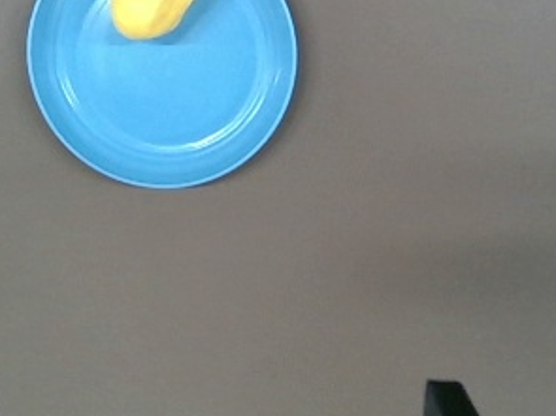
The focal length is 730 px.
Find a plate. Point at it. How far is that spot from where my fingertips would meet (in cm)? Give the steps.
Where the fingertips would meet: at (216, 396), depth ≈ 16.4 cm
Plate: at (170, 110), depth ≈ 56.2 cm
Ahead = object depth - fingertip depth = 56.2 - 16.4 = 39.8 cm
Right of the fingertips ≈ -6.2 cm
Down from the fingertips ≈ -7.6 cm
Total distance = sqrt(ahead^2 + right^2 + down^2) = sqrt(39.8^2 + (-6.2)^2 + (-7.6)^2) = 41.0 cm
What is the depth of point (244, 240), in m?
0.587
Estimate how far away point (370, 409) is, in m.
0.609
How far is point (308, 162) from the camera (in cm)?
57.7
